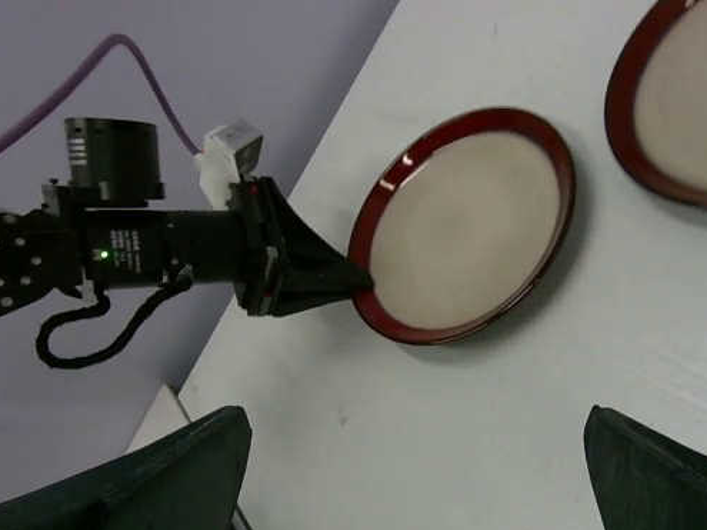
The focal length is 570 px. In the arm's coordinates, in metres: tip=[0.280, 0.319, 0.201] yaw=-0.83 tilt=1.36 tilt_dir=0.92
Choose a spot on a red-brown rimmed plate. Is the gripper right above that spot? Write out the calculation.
Red-brown rimmed plate: at (499, 120)
Spot straight below the gripper: (671, 506)
Error right in the picture ≈ -0.070 m
Error up in the picture ≈ 0.301 m
Picture right, in the arm's axes = (cos(yaw), sin(yaw)) = (cos(-0.83), sin(-0.83)) = (0.675, -0.738)
Picture up, in the arm's axes = (-sin(yaw), cos(yaw)) = (0.738, 0.675)
Move = error right * picture right + error up * picture up = -0.070 * (0.675, -0.738) + 0.301 * (0.738, 0.675) = (0.175, 0.255) m
New position = tip + move = (0.280, 0.319) + (0.175, 0.255) = (0.455, 0.574) m
Length of the move = sqrt(0.175^2 + 0.255^2) = 0.309 m
Lined up (within 0.02 m)? 0.309 >= 0.02, so no
